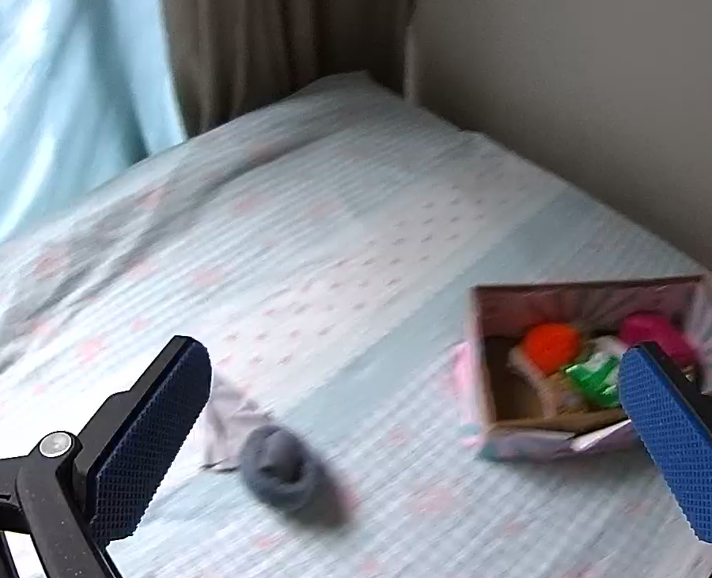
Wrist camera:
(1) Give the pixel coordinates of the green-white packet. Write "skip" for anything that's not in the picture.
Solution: (x=595, y=381)
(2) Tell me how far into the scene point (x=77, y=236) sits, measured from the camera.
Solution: Somewhere near 73.3 cm.
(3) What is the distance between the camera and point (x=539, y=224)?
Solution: Estimated at 80.1 cm.
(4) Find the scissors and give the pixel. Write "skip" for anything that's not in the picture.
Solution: skip
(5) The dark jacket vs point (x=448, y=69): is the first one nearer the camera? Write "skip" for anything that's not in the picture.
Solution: skip
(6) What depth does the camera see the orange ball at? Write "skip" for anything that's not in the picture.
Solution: The orange ball sits about 55.6 cm away.
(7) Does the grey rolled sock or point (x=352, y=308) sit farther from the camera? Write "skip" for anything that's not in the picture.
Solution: I think point (x=352, y=308).
